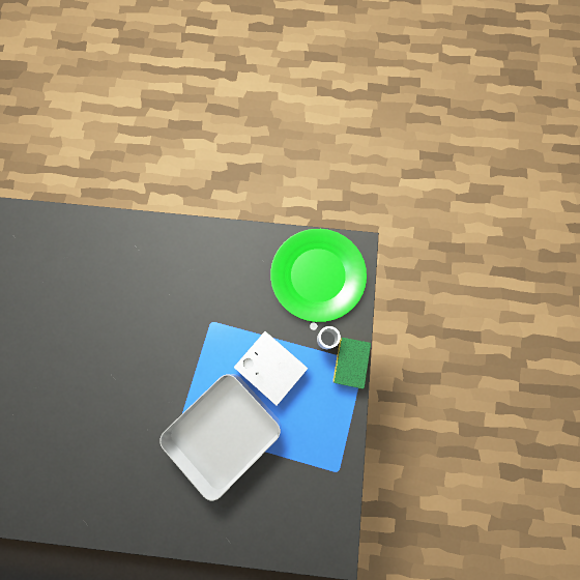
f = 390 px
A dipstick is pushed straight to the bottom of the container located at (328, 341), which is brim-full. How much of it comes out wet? 8 cm
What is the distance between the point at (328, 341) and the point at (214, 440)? 38 cm
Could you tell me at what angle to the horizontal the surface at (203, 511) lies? 0 degrees
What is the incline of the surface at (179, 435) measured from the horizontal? 0 degrees
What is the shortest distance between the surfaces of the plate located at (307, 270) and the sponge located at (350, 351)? 5 cm
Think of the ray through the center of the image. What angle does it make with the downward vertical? 11 degrees
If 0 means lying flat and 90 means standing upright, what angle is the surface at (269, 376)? 0 degrees
